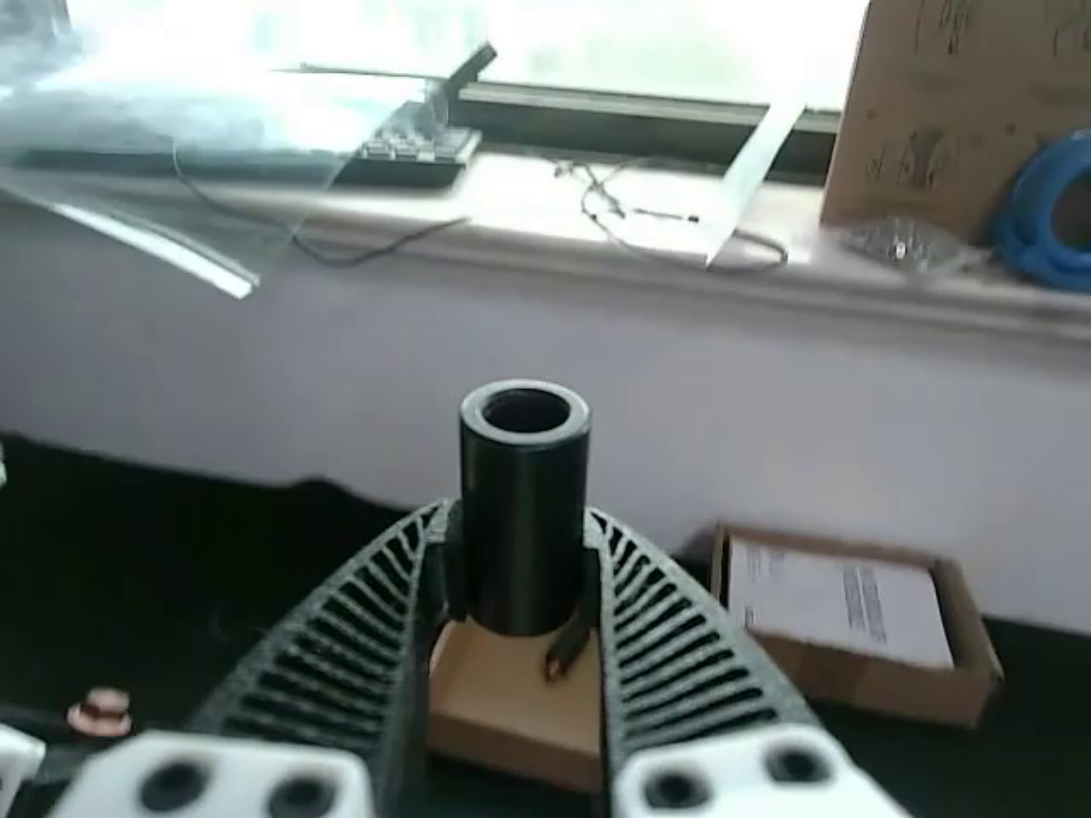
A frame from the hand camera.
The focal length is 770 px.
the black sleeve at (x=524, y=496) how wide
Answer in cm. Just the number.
2.0

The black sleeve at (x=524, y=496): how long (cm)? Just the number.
4.3

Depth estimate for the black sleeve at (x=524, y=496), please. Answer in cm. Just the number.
11.7

